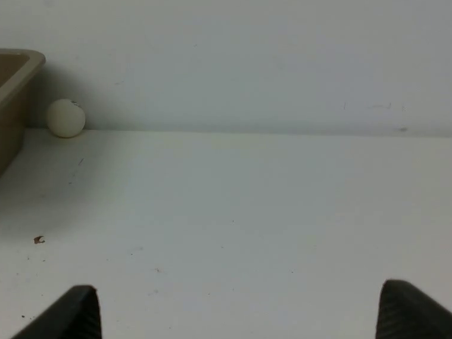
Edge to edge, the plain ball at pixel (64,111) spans 4 centimetres.
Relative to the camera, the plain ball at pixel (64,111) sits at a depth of 57 centimetres.
